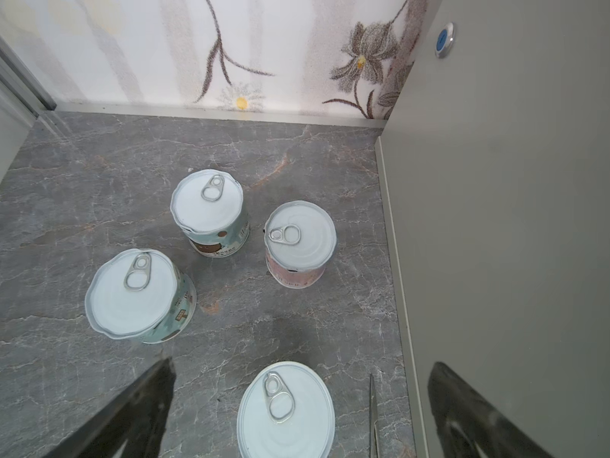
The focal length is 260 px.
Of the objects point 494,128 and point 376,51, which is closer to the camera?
point 494,128

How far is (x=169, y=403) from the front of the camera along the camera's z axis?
0.310 feet

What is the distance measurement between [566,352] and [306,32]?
400 mm

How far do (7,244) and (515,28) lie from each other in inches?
20.01

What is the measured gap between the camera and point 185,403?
0.799ft

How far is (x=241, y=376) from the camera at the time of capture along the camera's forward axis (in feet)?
0.85

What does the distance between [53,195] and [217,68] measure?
27.1cm

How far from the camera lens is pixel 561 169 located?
0.439 ft

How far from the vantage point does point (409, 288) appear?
28.2 cm

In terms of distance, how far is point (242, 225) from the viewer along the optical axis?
0.29 m

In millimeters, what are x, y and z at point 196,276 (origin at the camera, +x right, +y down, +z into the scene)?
(-125, 51, 294)

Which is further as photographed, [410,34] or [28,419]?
[410,34]

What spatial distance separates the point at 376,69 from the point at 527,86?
28.8cm

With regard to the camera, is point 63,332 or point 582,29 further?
point 63,332

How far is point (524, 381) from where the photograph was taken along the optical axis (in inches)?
5.87

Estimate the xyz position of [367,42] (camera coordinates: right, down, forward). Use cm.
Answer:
(9.0, -24.9, 36.5)

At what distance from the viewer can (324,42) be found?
361mm
